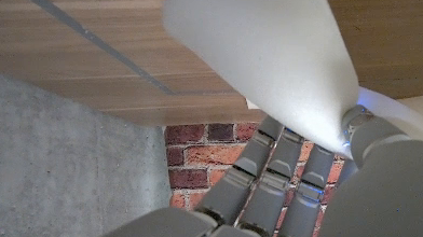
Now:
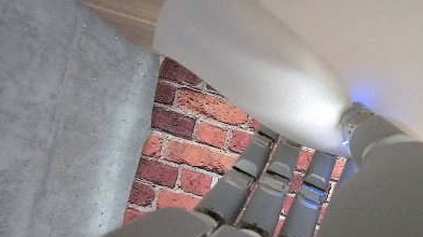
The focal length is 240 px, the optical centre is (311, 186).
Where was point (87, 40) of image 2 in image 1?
[106, 137]
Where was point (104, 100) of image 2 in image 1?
[129, 179]
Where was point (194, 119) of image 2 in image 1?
[205, 169]
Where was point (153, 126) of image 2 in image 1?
[173, 187]
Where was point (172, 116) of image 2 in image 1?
[186, 174]
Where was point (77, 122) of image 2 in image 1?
[115, 205]
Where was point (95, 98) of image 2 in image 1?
[122, 180]
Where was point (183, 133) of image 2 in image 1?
[199, 184]
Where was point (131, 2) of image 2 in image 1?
[135, 99]
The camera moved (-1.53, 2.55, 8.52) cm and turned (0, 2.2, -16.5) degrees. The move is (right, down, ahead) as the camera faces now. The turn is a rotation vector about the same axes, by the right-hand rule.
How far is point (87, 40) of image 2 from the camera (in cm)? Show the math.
Match in image 1: (106, 137)
Lens distortion: small, but non-square pixels can throw off triangulation
Depth ≈ 53.3 cm
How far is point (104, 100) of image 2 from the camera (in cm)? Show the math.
Match in image 1: (129, 179)
Lens distortion: small, but non-square pixels can throw off triangulation
Depth ≈ 61.1 cm
